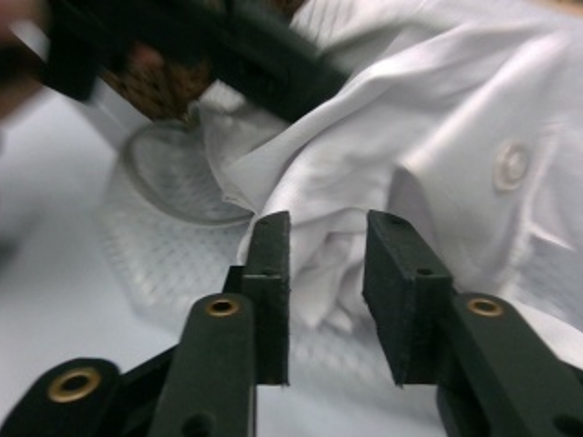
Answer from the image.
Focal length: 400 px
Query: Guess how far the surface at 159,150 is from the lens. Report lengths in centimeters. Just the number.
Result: 22.3
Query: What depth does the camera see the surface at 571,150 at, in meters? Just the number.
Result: 0.222
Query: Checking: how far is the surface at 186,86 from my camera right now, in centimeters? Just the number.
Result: 20.5
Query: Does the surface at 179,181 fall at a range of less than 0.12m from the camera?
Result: no
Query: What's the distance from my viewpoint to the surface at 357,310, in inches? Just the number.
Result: 6.0
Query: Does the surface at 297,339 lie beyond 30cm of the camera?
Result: no
